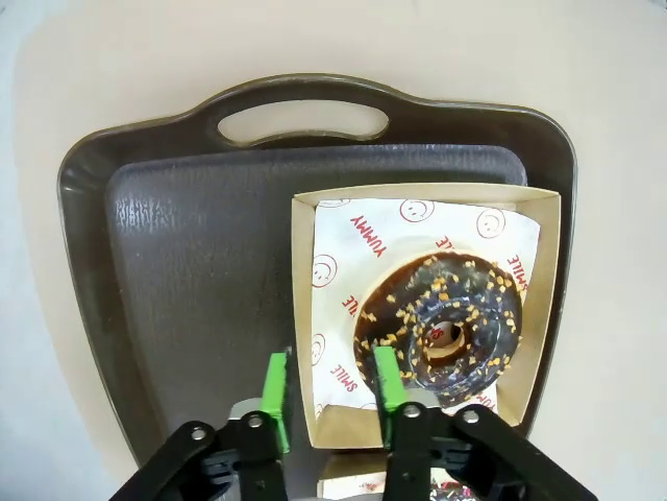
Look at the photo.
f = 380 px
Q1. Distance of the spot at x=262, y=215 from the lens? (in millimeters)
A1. about 203mm

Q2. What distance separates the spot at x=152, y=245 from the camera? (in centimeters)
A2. about 20.8cm

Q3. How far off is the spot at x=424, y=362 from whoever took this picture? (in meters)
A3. about 0.181m

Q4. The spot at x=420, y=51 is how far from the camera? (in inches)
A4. about 7.0in

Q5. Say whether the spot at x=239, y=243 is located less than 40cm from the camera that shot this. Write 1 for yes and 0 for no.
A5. 1

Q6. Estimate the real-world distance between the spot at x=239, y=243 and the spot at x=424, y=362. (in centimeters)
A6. about 11.8cm

